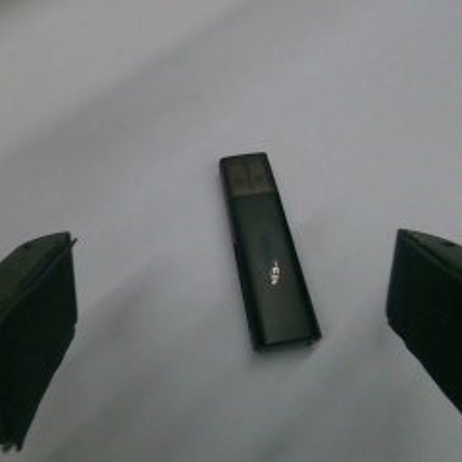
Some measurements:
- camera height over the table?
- ~11.9cm.
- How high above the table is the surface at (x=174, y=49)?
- ~0.0cm.
